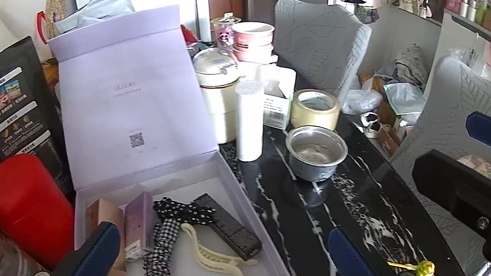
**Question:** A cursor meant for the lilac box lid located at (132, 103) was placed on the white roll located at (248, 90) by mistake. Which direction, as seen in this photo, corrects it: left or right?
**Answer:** Left.

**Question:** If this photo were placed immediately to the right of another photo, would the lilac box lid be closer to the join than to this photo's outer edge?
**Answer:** Yes.

